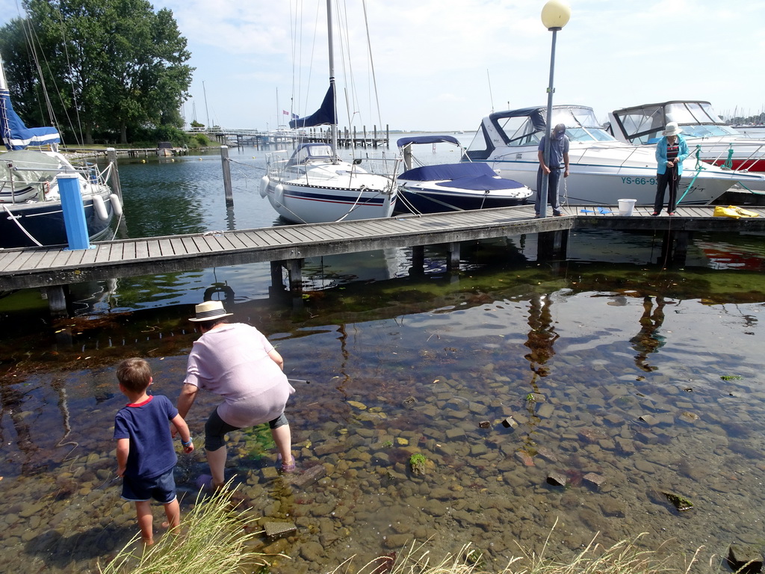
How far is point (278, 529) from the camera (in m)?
3.721
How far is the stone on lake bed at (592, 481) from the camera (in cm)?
422.3
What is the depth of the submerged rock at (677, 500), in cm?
392.2
